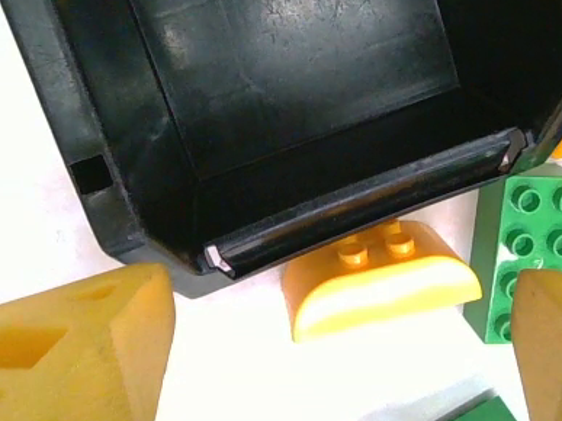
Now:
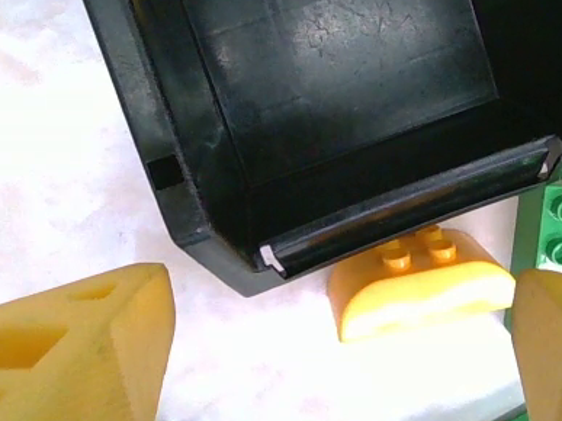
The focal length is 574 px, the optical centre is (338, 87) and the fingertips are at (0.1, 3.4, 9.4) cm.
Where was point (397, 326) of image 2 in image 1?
[353, 325]
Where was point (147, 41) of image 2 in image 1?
[69, 29]
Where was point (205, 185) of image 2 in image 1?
[140, 185]
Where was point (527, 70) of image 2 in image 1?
[489, 59]
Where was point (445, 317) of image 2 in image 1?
[403, 313]
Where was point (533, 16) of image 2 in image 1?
[496, 3]
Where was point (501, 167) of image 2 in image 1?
[462, 160]
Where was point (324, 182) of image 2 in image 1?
[277, 175]
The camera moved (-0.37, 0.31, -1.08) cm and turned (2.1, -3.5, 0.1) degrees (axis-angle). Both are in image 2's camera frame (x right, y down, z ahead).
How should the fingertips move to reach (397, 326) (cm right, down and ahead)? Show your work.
Same point in image 1: (353, 325)
Lens distortion: small
Without the rotation = (353, 325) rotated by (-2.1, 3.5, -0.1) degrees = (389, 351)
Shift in y = 351 - 326 = 25 px
Pixels from centre = 351 - 87 = 264 px
Depth = (focal length × move down - pixels from centre × move ahead) / shift = (574 × 0.31 - 264 × (-1.08)) / 25 = (177.94 - (-285.12)) / 25 = 463.06 / 25 = 18.5 cm
Right of the camera = (x - centre x) × depth / focal length = (397 - 338) × 18.5 / 574 = 1.9 cm
Down from the camera = (y - centre y) × depth / focal length = (326 - 87) × 18.5 / 574 = 7.7 cm
Offset = (right, down, depth) - fingertips = (1.9, 7.7, 18.5) - (0.1, 3.4, 9.4) = (1.8, 4.3, 9.1) cm
Is that point where the fingertips would close? no
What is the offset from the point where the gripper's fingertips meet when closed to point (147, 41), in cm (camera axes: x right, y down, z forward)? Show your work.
Same point in image 1: (69, 29)
Lens distortion: small
Without the rotation = (69, 29) rotated by (-2.1, 3.5, -0.1) degrees = (111, 52)
Shift in x = 111 - 147 = -36 px
Pixels from centre = 111 - 338 = -227 px
Depth = (focal length × move right - pixels from centre × move ahead) / shift = (574 × (-0.37) - (-227) × (-1.08)) / (-36) = (-212.38 - 245.16) / (-36) = -457.54 / (-36) = 12.7 cm
Right of the camera = (x - centre x) × depth / focal length = (147 - 338) × 12.7 / 574 = -4.2 cm
Down from the camera = (y - centre y) × depth / focal length = (41 - 87) × 12.7 / 574 = -1.0 cm
Offset = (right, down, depth) - fingertips = (-4.2, -1.0, 12.7) - (0.1, 3.4, 9.4) = (-4.3, -4.4, 3.3) cm
Is that point where the fingertips would close? no
